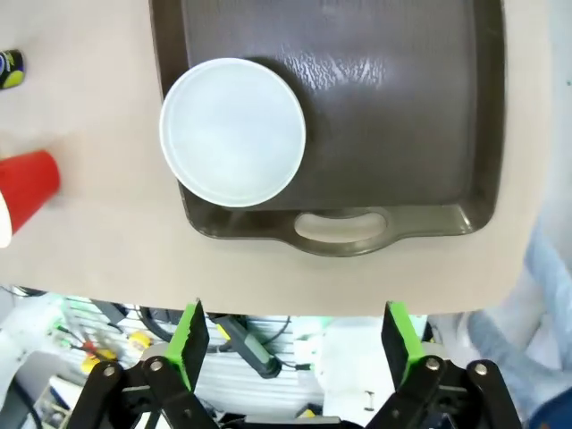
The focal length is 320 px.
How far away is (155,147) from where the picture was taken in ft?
0.988

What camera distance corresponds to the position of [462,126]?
249mm

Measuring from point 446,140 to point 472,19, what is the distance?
0.113 meters

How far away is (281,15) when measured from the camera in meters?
0.227

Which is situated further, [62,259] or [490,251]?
[62,259]

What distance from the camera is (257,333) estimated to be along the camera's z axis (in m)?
0.610

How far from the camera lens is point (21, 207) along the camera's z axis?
262 millimetres

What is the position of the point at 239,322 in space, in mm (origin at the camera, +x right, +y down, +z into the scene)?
(-93, 185, 572)

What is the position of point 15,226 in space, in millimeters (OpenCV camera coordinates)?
(-294, 5, 258)

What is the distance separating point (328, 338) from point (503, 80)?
0.473 metres

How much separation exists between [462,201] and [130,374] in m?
0.297

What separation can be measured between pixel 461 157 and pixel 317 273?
0.189 metres

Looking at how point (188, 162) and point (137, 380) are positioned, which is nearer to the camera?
point (137, 380)

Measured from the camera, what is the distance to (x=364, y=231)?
0.297 meters

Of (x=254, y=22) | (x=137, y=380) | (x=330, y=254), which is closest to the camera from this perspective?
(x=137, y=380)

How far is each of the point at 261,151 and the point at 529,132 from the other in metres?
0.253

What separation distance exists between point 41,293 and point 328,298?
29.09 inches

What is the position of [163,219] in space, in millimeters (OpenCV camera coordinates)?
(-140, -2, 340)

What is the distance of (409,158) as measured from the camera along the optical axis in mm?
271

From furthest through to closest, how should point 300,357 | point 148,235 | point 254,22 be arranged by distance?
point 300,357, point 148,235, point 254,22

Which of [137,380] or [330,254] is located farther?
[330,254]

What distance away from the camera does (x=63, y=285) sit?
0.431 meters

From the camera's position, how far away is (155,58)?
231 mm
